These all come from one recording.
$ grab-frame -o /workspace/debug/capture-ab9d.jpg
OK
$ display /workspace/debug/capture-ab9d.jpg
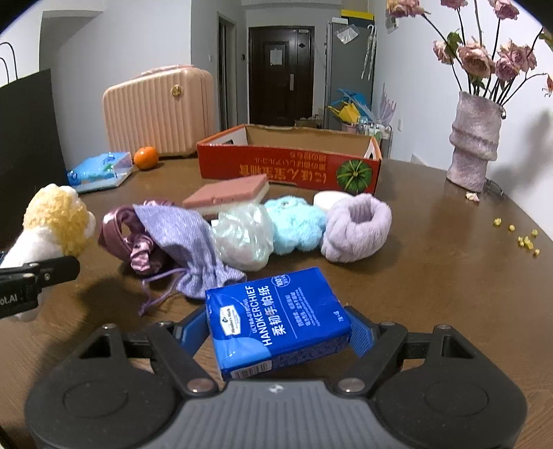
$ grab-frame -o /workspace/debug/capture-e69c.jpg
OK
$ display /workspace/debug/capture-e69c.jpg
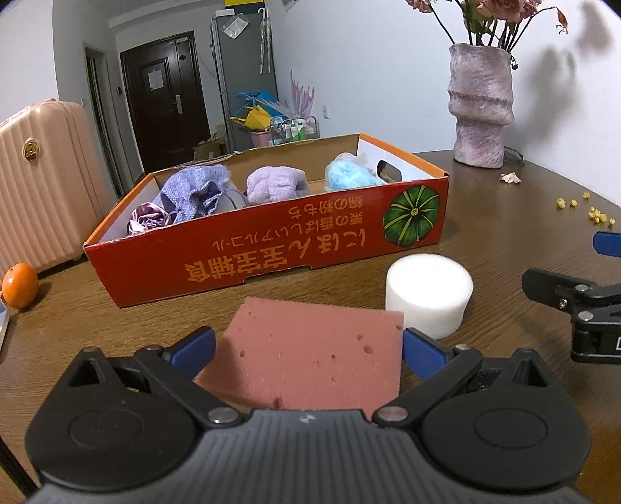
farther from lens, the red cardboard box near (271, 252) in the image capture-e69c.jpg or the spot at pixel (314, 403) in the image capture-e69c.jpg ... red cardboard box near (271, 252) in the image capture-e69c.jpg
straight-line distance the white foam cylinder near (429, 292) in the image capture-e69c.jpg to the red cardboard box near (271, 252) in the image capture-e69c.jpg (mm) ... 126
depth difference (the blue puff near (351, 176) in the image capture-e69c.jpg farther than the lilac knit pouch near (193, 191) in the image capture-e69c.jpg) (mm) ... 64
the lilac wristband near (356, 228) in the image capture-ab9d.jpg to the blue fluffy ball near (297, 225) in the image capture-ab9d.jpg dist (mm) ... 65
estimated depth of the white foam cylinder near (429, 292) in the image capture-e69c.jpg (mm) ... 170
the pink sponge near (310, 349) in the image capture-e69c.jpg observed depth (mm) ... 139
